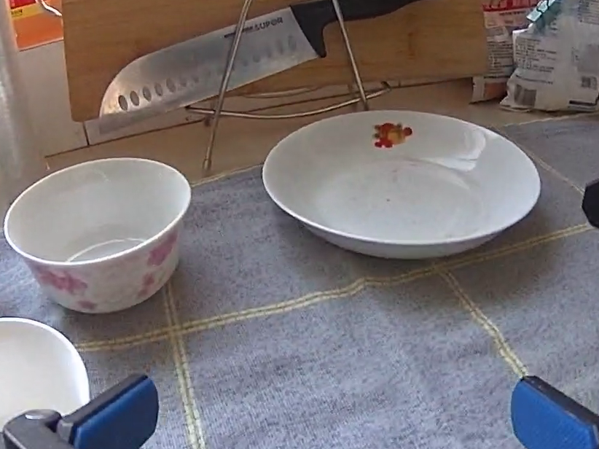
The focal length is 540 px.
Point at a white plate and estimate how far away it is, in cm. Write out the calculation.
Position in the image: (388, 184)
Edge pixels: (263, 179), (539, 190)
Span in pixels = sqrt((539 - 263)**2 + (190 - 179)**2) = 276 px
True span ~ 17.7 cm
Distance from the camera = focal length * true span / span in pixels = 540 * 17.7 / 276 = 34.6 cm
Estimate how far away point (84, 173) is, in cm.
30.8
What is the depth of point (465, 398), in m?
0.236
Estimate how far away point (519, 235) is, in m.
0.339
